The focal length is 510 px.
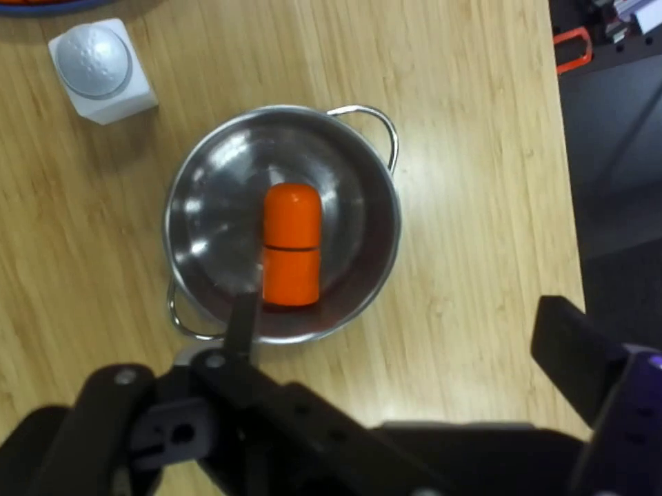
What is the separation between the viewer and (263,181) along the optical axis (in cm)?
30.0

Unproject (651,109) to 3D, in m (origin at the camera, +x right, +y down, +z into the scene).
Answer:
(0.269, -0.116, 0.440)

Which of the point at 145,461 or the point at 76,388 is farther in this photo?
the point at 76,388

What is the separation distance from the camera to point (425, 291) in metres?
0.335

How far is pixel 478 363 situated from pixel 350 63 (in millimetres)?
215

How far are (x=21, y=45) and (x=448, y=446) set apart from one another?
0.297 m

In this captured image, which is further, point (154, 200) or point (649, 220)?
point (649, 220)

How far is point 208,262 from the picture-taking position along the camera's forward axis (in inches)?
11.60

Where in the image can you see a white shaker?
(104, 76)

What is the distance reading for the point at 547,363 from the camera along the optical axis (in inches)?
6.13

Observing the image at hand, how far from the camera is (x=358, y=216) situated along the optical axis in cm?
30.9

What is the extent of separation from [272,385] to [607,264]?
136.3cm

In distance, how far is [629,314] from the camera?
51.87 inches

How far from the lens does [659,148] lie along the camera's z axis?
450mm

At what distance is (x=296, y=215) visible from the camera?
0.277 metres

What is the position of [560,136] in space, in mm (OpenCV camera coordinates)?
(147, -71, 331)

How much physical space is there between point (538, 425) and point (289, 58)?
1.000 ft
